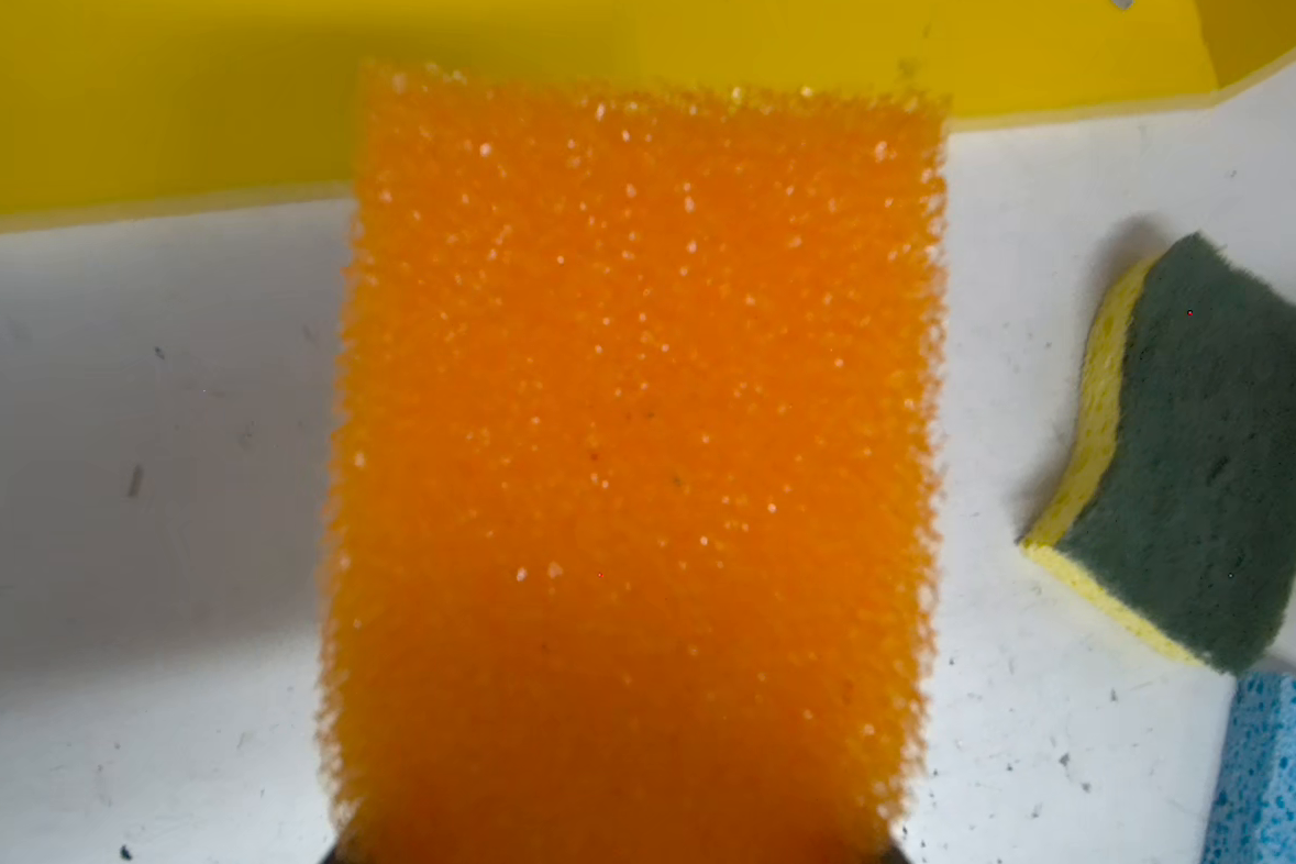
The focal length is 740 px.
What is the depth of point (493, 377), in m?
0.079
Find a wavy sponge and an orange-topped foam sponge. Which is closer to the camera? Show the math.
Wavy sponge: pixel (1173, 529), depth ≈ 21.7 cm
Orange-topped foam sponge: pixel (630, 565), depth ≈ 7.6 cm
Comparison: 7.6 < 21.7
Closer to the camera: orange-topped foam sponge
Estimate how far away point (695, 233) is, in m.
0.079
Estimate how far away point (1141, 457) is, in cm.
21.8
